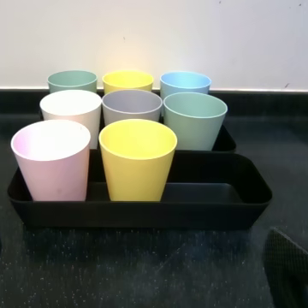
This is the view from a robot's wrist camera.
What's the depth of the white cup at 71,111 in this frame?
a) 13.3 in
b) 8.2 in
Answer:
a
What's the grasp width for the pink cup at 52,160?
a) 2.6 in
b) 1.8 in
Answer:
a
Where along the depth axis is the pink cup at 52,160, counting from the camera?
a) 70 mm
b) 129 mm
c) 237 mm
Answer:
c
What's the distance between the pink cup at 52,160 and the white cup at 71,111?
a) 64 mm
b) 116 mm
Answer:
b
